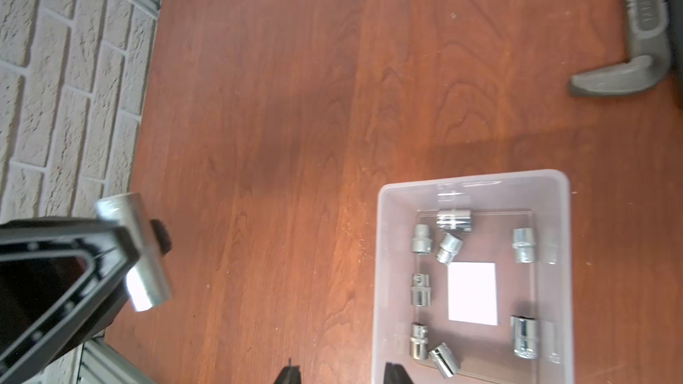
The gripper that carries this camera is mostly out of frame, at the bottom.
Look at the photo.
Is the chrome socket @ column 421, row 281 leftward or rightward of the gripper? right
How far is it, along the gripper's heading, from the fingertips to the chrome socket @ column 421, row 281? approx. 13.4 cm
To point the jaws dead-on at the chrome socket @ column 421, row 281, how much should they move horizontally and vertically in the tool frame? 6.6 cm to the right, then 6.0 cm down
